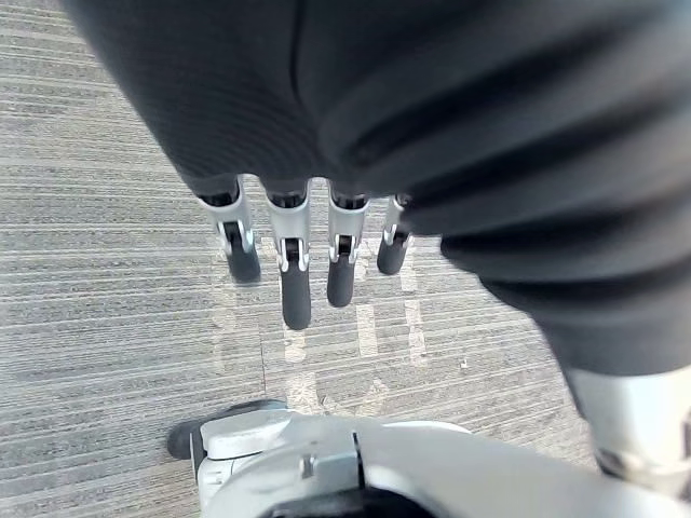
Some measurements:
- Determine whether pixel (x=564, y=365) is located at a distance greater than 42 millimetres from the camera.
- Yes
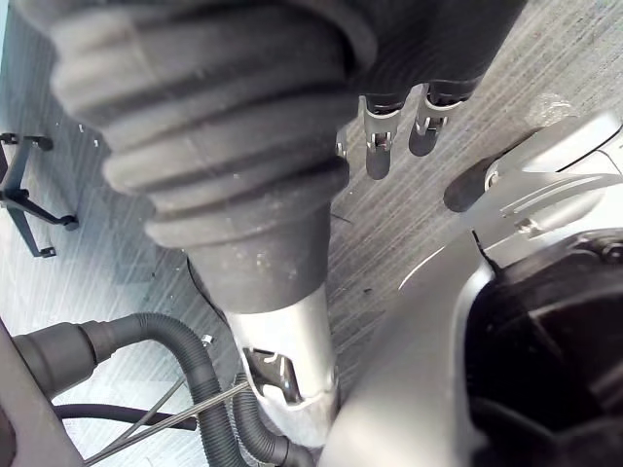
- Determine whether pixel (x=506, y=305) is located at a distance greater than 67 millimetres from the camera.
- Yes
